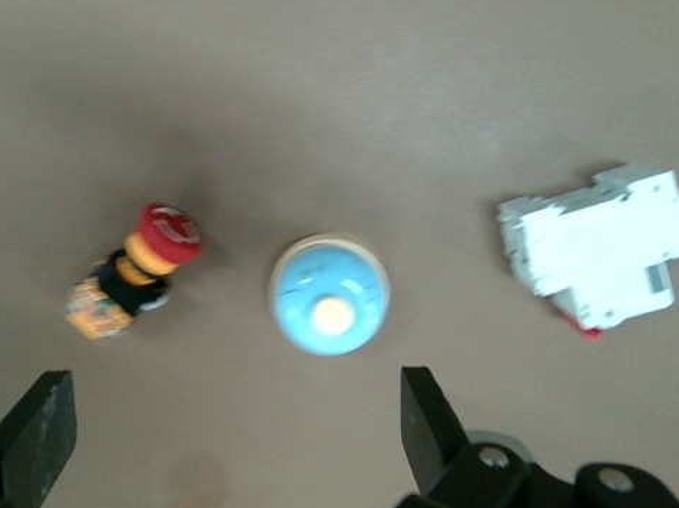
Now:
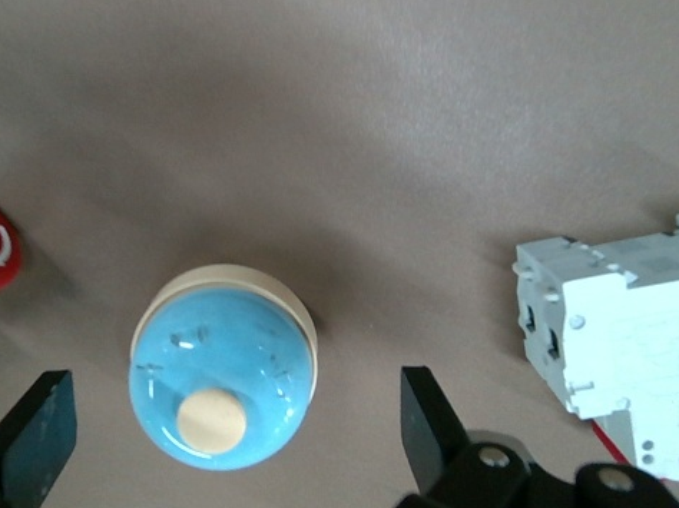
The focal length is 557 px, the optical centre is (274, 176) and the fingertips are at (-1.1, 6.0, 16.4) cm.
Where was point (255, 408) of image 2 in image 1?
[357, 307]
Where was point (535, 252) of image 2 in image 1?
[510, 205]
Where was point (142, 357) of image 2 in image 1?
[284, 287]
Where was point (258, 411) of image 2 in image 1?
[359, 309]
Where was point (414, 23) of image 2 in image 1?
[421, 79]
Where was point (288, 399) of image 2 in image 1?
[375, 304]
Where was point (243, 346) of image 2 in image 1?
[344, 275]
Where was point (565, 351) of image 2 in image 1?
[529, 255]
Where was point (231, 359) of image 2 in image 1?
[338, 282]
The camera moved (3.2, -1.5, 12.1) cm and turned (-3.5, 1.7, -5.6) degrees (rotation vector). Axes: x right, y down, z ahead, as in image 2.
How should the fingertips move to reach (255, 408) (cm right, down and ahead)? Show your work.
In image 1: (357, 307)
Lens distortion: small
With the camera's turn undone = (357, 307) rotated by (3.5, -1.7, 5.6) degrees = (328, 278)
Disparity in y = 278 - 408 = -130 px
Pixels from centre = 278 - 176 = 102 px
Depth = (focal length * move down - pixels from centre * move ahead) / disparity = (557 * (-1.5) - 102 * 12.1) / (-130) = (-835.5 - 1234.2) / (-130) = -2069.7 / (-130) = 15.9 cm
Right of the camera = (x - centre x) * depth / focal length = (255 - 274) * 15.9 / 557 = -0.5 cm
Down from the camera = (y - centre y) * depth / focal length = (408 - 176) * 15.9 / 557 = 6.6 cm
From the fingertips = (right, down, depth) - fingertips = (-0.5, 6.6, 15.9) - (-1.1, 6.0, 16.4) = (0.6, 0.6, -0.5) cm
Between the fingers? yes
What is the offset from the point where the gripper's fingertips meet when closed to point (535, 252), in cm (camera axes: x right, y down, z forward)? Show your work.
In image 1: (510, 205)
Lens distortion: small
With the camera's turn undone = (510, 205) rotated by (3.5, -1.7, 5.6) degrees = (488, 193)
Disparity in y = 193 - 252 = -59 px
Pixels from centre = 193 - 176 = 17 px
Depth = (focal length * move down - pixels from centre * move ahead) / disparity = (557 * (-1.5) - 17 * 12.1) / (-59) = (-835.5 - 205.7) / (-59) = -1041.2 / (-59) = 17.6 cm
Right of the camera = (x - centre x) * depth / focal length = (535 - 274) * 17.6 / 557 = 8.2 cm
Down from the camera = (y - centre y) * depth / focal length = (252 - 176) * 17.6 / 557 = 2.4 cm
From the fingertips = (right, down, depth) - fingertips = (8.2, 2.4, 17.6) - (-1.1, 6.0, 16.4) = (9.3, -3.6, 1.2) cm
Between the fingers? no
